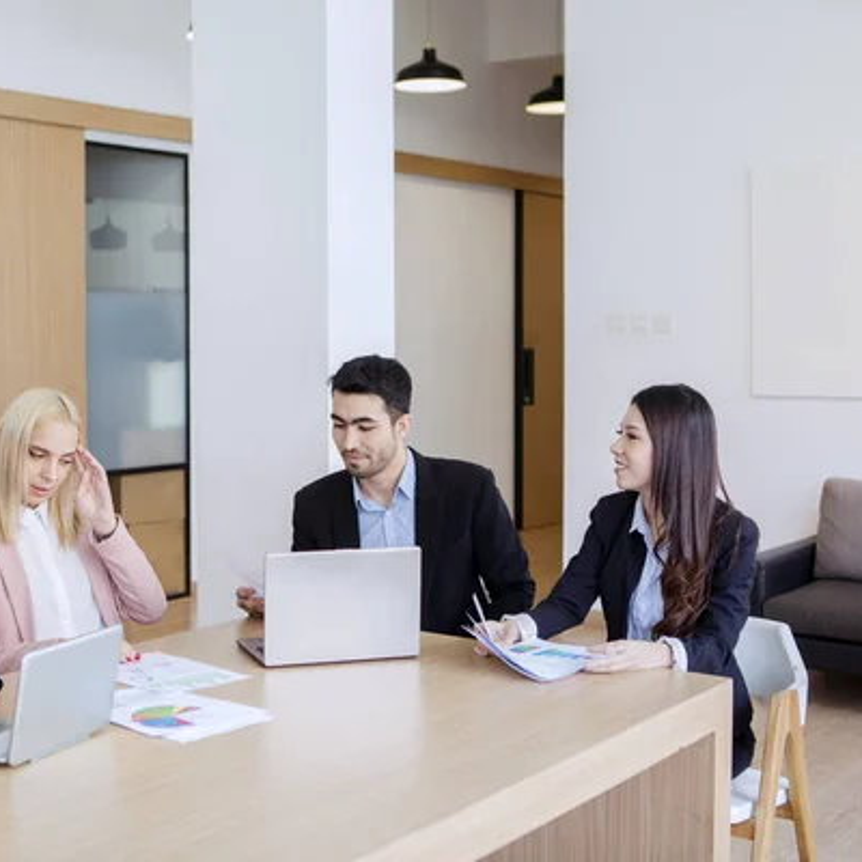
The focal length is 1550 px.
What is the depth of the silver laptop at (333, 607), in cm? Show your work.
Opposite edges: (245, 644), (421, 638)
Actual span ≈ 36.3 cm
Span in pixels = sqrt((421 - 245)^2 + (644 - 638)^2) = 176 px
Depth = focal length * actual span / span in pixels = 1550 * 36.3 / 176 = 319.7 cm
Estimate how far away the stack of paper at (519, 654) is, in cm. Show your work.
Opposite edges: (465, 628), (589, 658)
Actual span ≈ 25.9 cm
Span in pixels = sqrt((589 - 465)^2 + (658 - 628)^2) = 128 px
Depth = focal length * actual span / span in pixels = 1550 * 25.9 / 128 = 313.6 cm
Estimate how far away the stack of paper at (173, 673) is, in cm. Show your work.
Opposite edges: (117, 671), (246, 675)
Actual span ≈ 26.2 cm
Span in pixels = sqrt((246 - 117)^2 + (675 - 671)^2) = 129 px
Depth = focal length * actual span / span in pixels = 1550 * 26.2 / 129 = 314.8 cm
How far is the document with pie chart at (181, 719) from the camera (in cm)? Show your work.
Opposite edges: (115, 691), (269, 720)
Actual span ≈ 28.4 cm
Span in pixels = sqrt((269 - 115)^2 + (720 - 691)^2) = 157 px
Depth = focal length * actual span / span in pixels = 1550 * 28.4 / 157 = 280.4 cm
